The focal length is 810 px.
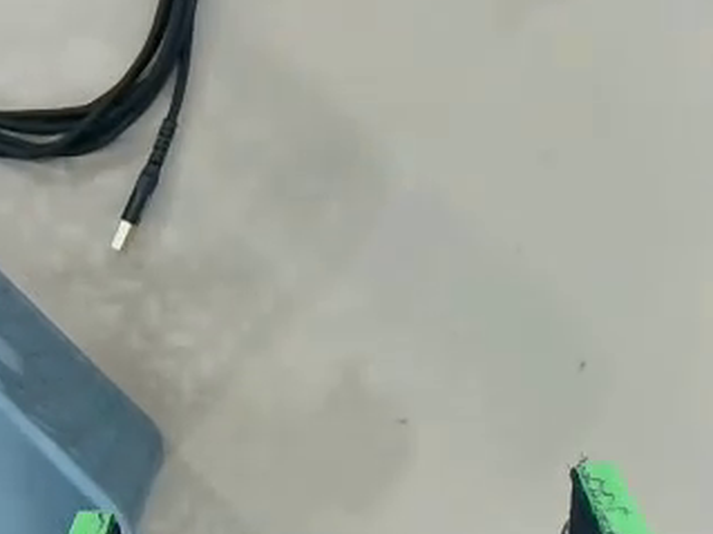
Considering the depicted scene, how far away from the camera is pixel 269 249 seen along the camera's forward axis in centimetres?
33.9

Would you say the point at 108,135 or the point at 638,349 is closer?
the point at 108,135

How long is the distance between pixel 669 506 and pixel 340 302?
0.187 m

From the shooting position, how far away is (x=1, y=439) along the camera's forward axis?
330 mm

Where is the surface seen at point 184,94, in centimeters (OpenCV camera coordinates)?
(-7.3, -7.3, 33.4)

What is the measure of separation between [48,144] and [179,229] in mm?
67

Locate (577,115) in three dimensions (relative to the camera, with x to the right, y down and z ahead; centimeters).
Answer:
(9.9, -6.8, 34.9)

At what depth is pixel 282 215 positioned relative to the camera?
0.339m

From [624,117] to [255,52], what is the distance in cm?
16.8

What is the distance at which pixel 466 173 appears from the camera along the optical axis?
0.345 m

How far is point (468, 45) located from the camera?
1.130 ft

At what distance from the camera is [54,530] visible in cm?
33.3

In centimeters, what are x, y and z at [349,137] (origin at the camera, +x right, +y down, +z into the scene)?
(-0.3, -5.5, 34.1)

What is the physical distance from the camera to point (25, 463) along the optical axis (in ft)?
1.087

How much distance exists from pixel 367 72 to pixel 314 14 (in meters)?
0.035

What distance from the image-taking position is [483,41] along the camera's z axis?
0.345 m

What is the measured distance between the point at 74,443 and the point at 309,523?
140mm

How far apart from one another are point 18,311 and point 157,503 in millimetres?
103

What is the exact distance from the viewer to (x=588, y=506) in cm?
12.9
